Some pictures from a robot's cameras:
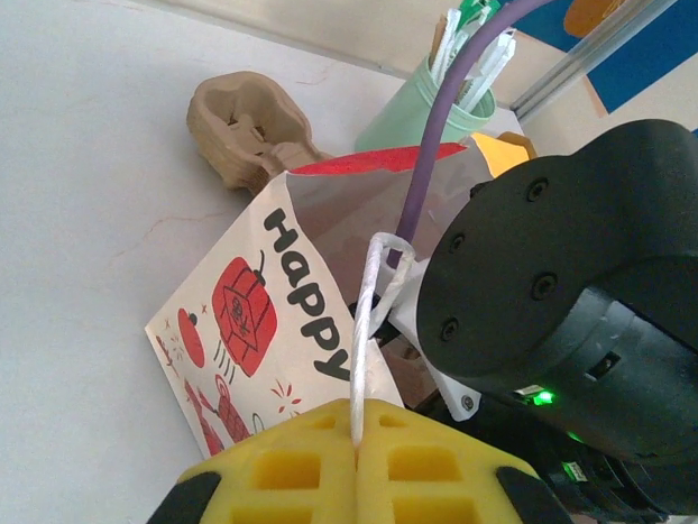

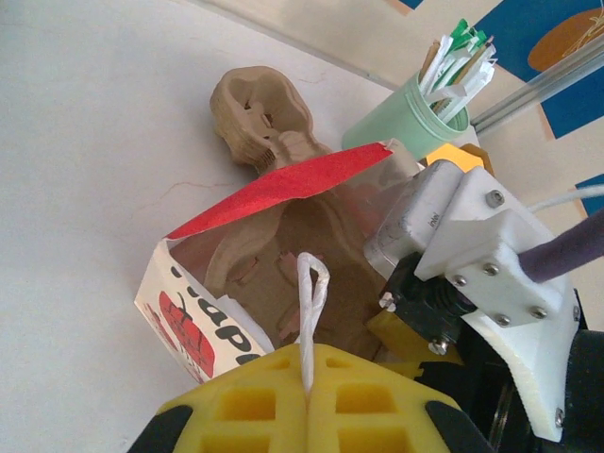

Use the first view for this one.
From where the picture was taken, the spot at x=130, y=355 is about 0.353 m away.
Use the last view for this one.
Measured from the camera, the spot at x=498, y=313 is 0.092 m away.
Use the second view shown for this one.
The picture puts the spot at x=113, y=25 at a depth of 0.436 m.
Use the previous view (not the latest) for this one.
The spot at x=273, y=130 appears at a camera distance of 0.467 m.
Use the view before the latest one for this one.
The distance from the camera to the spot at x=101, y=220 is 0.387 m.
